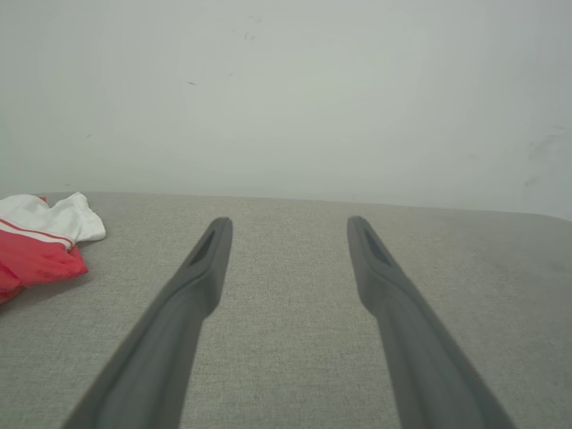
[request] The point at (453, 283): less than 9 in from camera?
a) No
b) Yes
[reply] a
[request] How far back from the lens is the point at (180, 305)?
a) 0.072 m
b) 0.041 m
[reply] a
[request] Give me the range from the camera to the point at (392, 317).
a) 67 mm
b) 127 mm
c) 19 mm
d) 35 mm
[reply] a
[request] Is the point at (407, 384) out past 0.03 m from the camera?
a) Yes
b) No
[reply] a
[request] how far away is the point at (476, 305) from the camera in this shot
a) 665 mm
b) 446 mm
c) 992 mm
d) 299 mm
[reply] d
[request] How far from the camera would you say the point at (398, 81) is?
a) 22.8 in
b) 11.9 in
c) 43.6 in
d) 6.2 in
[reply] a
